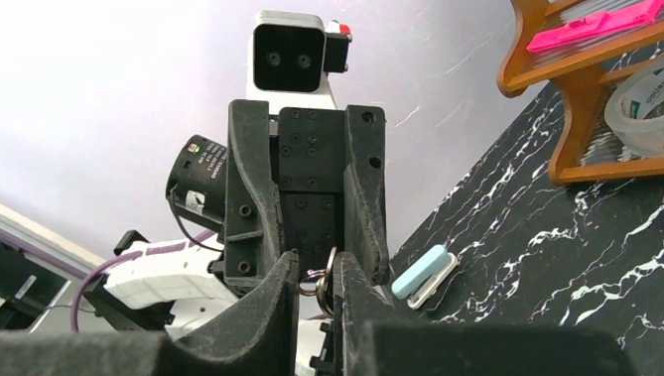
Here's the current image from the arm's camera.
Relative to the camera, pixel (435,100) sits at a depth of 30.5 inches.
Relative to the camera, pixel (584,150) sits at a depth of 22.6 inches.
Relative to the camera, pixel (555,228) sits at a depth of 21.3 inches.
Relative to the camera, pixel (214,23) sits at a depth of 26.9 inches.
